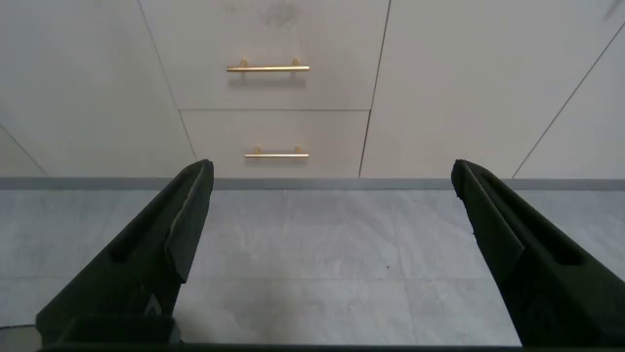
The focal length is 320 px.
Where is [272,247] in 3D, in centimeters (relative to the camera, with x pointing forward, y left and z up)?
(83.0, 9.9, -19.1)

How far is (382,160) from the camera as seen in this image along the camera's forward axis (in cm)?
83.7

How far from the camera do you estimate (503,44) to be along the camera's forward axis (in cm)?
58.9

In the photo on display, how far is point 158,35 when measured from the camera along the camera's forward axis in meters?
0.564

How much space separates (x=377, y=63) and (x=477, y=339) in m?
0.637

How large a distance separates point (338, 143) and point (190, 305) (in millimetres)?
524

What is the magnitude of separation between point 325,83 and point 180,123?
34.5cm

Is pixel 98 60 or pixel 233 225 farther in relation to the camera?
pixel 233 225

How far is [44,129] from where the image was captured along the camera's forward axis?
74.0 cm

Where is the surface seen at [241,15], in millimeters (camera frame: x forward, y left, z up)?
(540, 118, 273)

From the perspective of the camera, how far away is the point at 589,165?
85.1 cm

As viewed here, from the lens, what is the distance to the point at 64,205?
922mm

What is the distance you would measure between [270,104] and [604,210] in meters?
1.020

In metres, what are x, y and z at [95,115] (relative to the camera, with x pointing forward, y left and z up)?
(0.705, 0.483, 0.132)

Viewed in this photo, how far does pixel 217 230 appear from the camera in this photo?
86.3 centimetres

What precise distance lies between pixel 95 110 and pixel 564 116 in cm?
106.6

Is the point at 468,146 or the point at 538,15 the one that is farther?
the point at 468,146

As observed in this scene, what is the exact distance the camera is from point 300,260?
809 mm

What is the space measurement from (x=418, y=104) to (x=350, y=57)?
0.654 feet

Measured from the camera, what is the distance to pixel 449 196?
0.932 m

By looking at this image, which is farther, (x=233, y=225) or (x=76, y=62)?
(x=233, y=225)
